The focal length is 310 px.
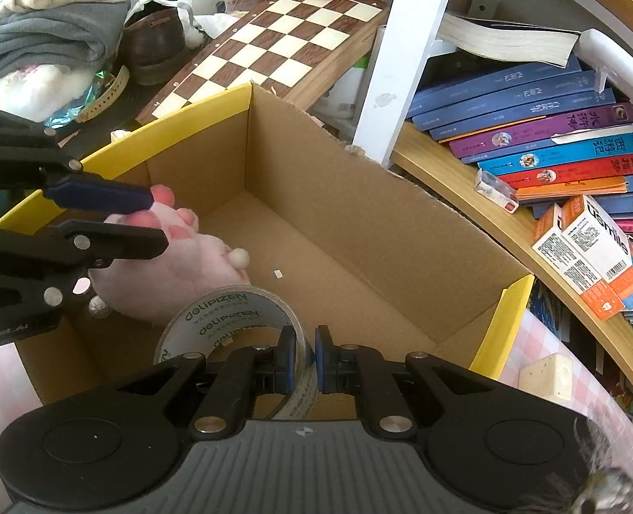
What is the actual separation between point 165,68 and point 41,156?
10.83 inches

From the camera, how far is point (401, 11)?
0.195 m

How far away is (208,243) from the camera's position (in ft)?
0.565

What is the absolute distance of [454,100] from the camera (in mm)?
301

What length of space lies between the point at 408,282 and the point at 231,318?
0.131 m

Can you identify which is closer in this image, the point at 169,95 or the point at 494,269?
the point at 494,269

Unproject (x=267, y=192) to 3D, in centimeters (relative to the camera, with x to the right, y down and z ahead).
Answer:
(-4.4, -5.8, 27.9)

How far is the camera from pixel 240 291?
0.153 m

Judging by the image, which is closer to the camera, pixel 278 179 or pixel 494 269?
pixel 494 269

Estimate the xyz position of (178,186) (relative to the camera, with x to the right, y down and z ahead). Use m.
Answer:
(-0.106, -0.055, 0.222)

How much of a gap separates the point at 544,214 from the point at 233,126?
340 millimetres

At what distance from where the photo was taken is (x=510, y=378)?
0.792 feet

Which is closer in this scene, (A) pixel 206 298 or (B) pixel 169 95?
(A) pixel 206 298

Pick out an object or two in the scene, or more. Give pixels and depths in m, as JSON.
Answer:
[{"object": "brown shoe", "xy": [152, 44], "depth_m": 0.264}, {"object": "plush paw", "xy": [186, 264], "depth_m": 0.154}, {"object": "pink checked cloth", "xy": [532, 348], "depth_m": 0.263}]

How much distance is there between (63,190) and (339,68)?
28.6 cm

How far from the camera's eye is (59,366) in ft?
0.382

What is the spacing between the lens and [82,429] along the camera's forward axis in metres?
0.043

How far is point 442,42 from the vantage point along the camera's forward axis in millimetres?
227
